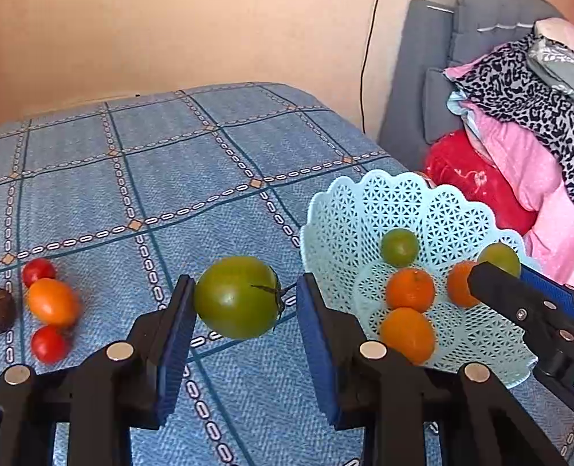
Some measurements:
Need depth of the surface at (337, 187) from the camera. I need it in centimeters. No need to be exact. Estimated at 29 cm.
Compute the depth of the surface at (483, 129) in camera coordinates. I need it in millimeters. It's 1197 mm away.
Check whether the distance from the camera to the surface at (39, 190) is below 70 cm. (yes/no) yes
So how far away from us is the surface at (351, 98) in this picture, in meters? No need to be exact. The depth is 1.45 m.
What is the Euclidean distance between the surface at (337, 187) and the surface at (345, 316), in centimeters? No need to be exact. About 20 cm apart.
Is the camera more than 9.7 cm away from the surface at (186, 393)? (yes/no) yes
